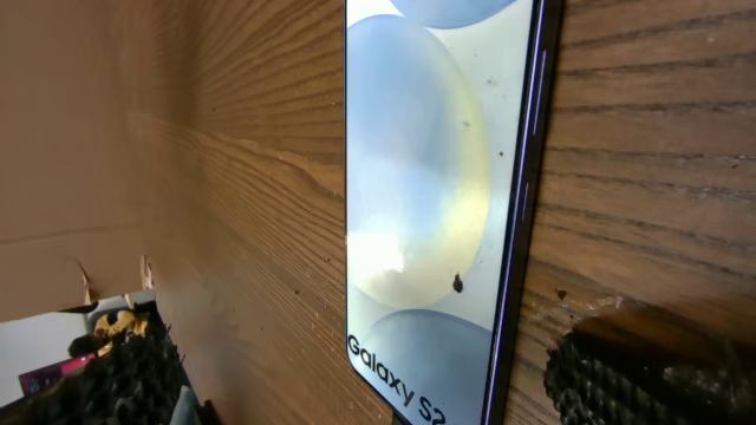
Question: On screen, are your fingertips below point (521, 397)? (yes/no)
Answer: no

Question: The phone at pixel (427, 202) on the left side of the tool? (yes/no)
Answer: no

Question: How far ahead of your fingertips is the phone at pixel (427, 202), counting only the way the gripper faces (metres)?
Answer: 0.034 metres

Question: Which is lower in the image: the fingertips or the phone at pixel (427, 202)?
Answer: the fingertips

